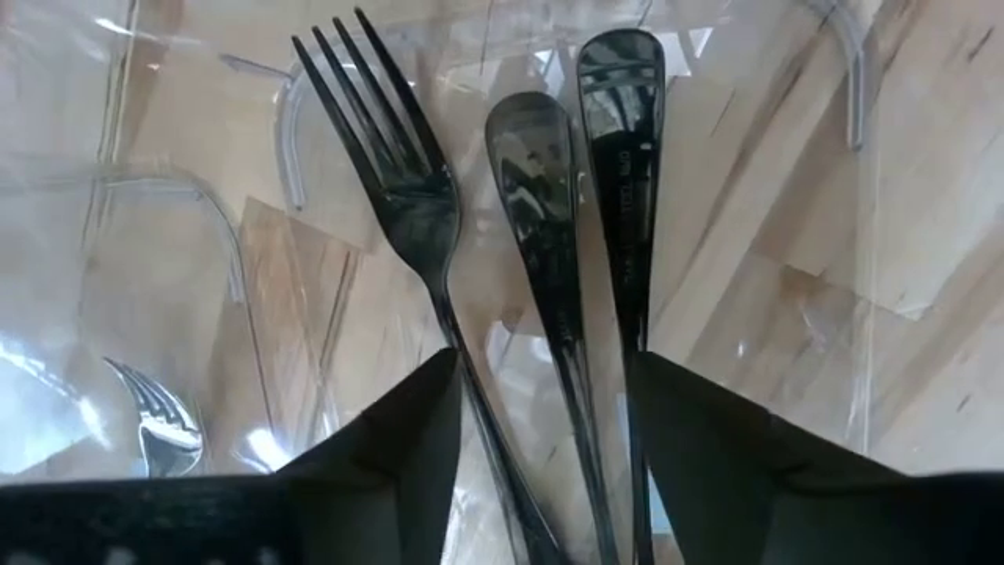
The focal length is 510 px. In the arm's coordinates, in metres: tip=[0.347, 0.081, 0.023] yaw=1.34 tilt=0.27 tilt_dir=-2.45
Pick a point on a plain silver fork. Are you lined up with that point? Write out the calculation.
Plain silver fork: at (168, 429)
Going straight down, the gripper lands at: (572, 333)
Offset right in the image ≈ -0.137 m
Offset up in the image ≈ -0.045 m
Image right, in the arm's axes = (cos(yaw), sin(yaw)) = (cos(1.34), sin(1.34)) = (0.229, 0.973)
Image up, in the arm's axes = (-sin(yaw), cos(yaw)) = (-0.973, 0.229)
Move = offset right × image right + offset up × image up = -0.137 × (0.229, 0.973) + (-0.045) × (-0.973, 0.229) = (0.012, -0.144) m
New position = tip + move = (0.347, 0.081) + (0.012, -0.144) = (0.359, -0.063) m
Length of the move = √(0.012² + (-0.144)²) = 0.144 m
Lined up (within 0.02 m)? 0.144 ≥ 0.02, so no
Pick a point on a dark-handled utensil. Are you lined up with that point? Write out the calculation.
Dark-handled utensil: at (527, 127)
Going straight down, the gripper lands at: (572, 333)
Offset right in the image ≈ -0.011 m
Offset up in the image ≈ 0.052 m
Image right, in the arm's axes = (cos(yaw), sin(yaw)) = (cos(1.34), sin(1.34)) = (0.229, 0.973)
Image up, in the arm's axes = (-sin(yaw), cos(yaw)) = (-0.973, 0.229)
Move = offset right × image right + offset up × image up = -0.011 × (0.229, 0.973) + 0.052 × (-0.973, 0.229) = (-0.053, 0.001) m
New position = tip + move = (0.347, 0.081) + (-0.053, 0.001) = (0.294, 0.082) m
Length of the move = √((-0.053)² + 0.001²) = 0.053 m
Lined up (within 0.02 m)? 0.053 ≥ 0.02, so no
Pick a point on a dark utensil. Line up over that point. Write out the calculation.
Dark utensil: at (410, 185)
Going straight down, the gripper lands at: (572, 333)
Offset right in the image ≈ -0.043 m
Offset up in the image ≈ 0.038 m
Image right, in the arm's axes = (cos(yaw), sin(yaw)) = (cos(1.34), sin(1.34)) = (0.229, 0.973)
Image up, in the arm's axes = (-sin(yaw), cos(yaw)) = (-0.973, 0.229)
Move = offset right × image right + offset up × image up = -0.043 × (0.229, 0.973) + 0.038 × (-0.973, 0.229) = (-0.047, -0.033) m
New position = tip + move = (0.347, 0.081) + (-0.047, -0.033) = (0.300, 0.048) m
Length of the move = √((-0.047)² + (-0.033)²) = 0.057 m
Lined up before moving (within 0.02 m)? 0.057 ≥ 0.02, so no
